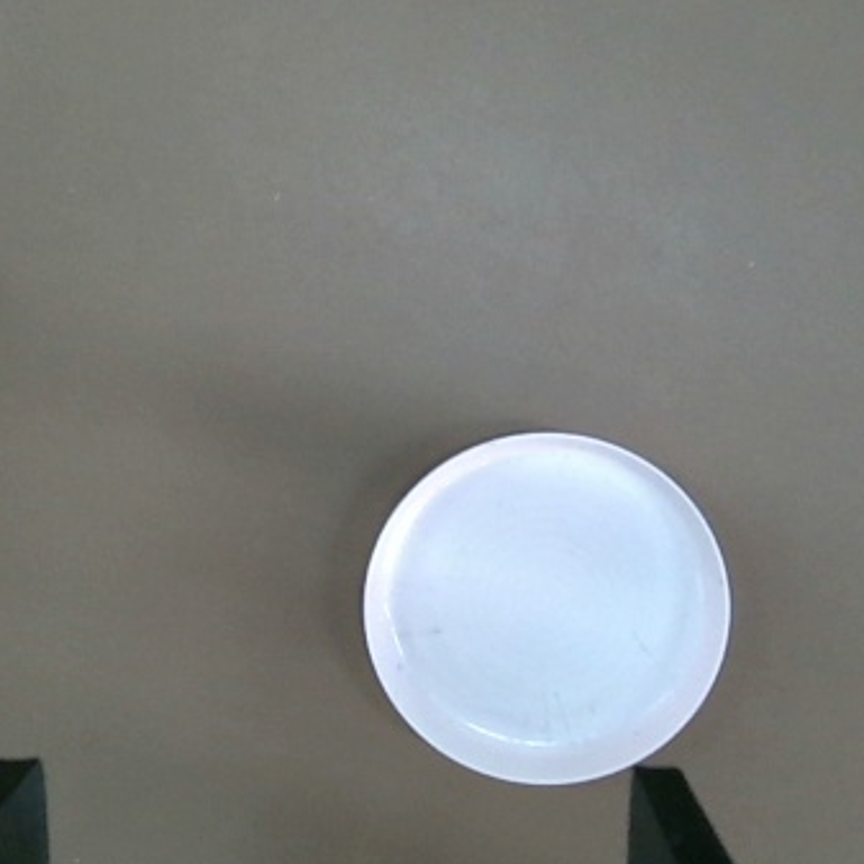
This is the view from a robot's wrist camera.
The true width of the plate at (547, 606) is 0.183 m.
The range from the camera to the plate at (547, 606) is 0.513 m.
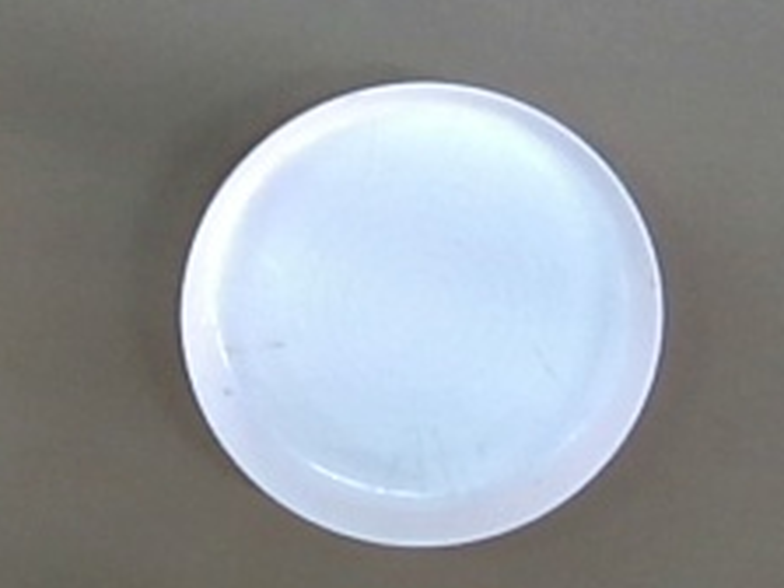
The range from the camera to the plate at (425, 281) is 0.529 m.
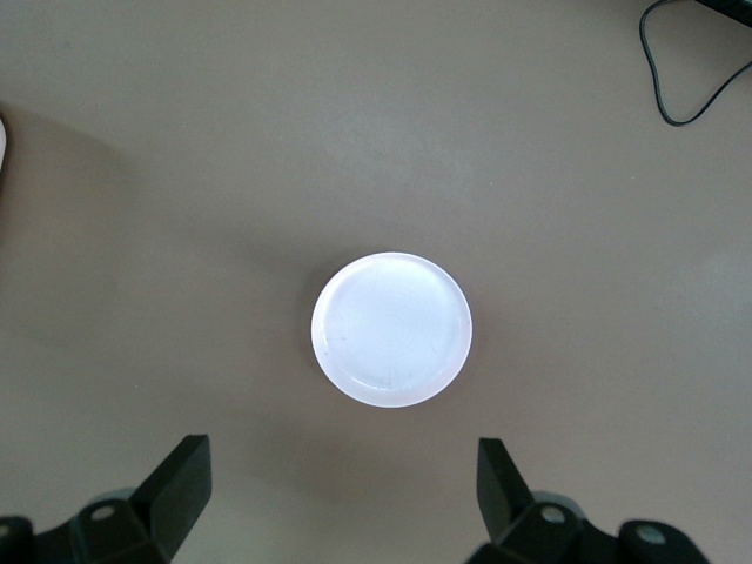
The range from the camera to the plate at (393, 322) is 0.532 m.
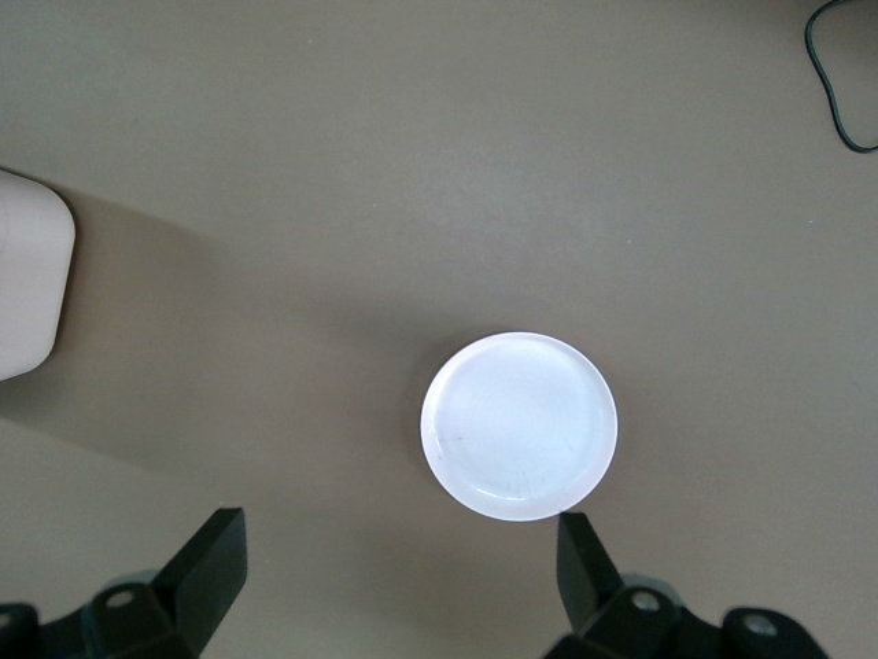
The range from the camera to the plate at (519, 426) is 0.512 m.
